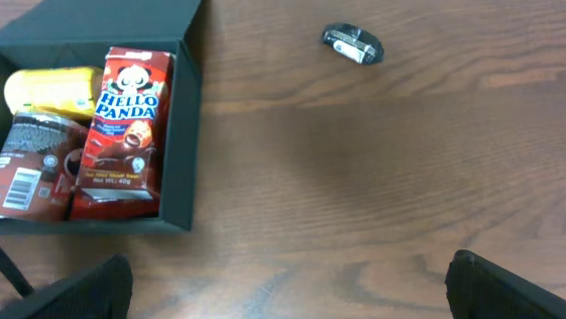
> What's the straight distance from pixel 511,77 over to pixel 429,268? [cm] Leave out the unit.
26.0
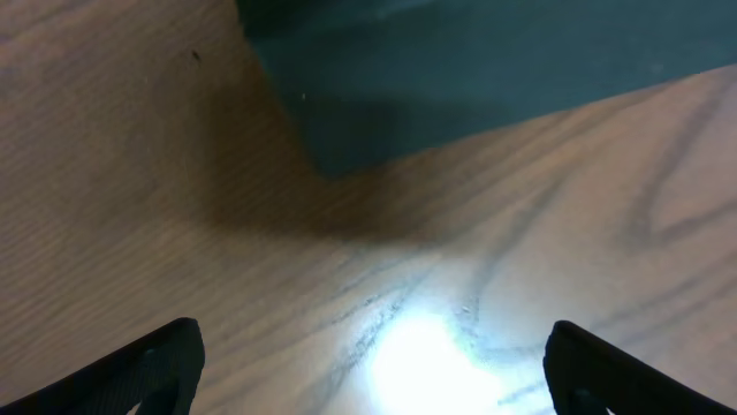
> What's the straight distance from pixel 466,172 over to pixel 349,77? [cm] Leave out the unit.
7.0
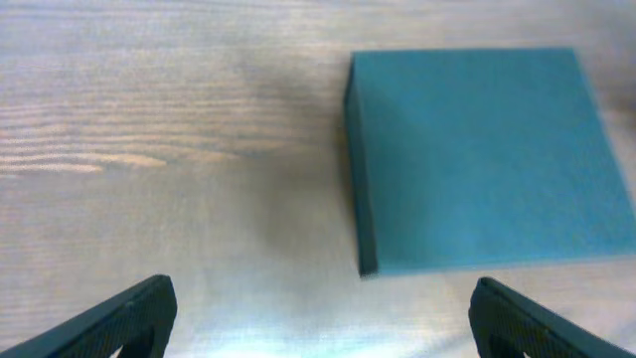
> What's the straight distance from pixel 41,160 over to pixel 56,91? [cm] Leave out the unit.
7.9
